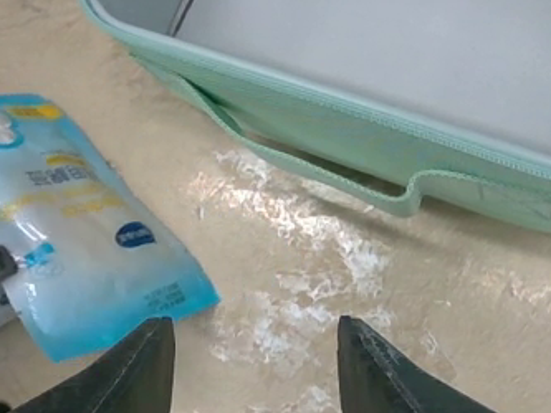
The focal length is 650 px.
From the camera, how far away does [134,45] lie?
0.269m

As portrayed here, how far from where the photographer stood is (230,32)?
34.2 centimetres

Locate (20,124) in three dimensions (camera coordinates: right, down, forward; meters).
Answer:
(-0.132, -0.042, 0.337)

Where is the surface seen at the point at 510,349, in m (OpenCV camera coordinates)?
(0.098, 0.060, 0.270)

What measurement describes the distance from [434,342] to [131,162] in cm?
18.4

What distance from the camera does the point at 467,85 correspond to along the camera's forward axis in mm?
295

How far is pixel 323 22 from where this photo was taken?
327 millimetres

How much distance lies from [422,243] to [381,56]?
0.090 meters

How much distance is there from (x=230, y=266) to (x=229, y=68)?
0.108 meters

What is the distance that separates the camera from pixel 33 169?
1.025ft

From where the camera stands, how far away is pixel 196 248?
1.078ft

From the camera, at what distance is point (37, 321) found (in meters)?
0.259

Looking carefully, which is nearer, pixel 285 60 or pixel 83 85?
pixel 285 60

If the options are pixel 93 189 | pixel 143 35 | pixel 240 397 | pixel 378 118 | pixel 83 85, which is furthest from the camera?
pixel 83 85

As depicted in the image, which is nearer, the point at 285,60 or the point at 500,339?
the point at 500,339

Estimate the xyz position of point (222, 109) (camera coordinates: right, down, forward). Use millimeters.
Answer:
(-22, -40, 278)

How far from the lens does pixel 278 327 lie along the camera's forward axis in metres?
0.305

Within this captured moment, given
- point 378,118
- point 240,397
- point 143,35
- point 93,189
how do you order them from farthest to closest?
point 93,189 > point 240,397 > point 143,35 > point 378,118

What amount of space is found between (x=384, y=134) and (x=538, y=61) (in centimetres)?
10.0

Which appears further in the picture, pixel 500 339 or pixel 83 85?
pixel 83 85

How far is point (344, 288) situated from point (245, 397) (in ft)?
0.229

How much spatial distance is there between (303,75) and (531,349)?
163 millimetres

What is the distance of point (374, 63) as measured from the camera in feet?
1.025
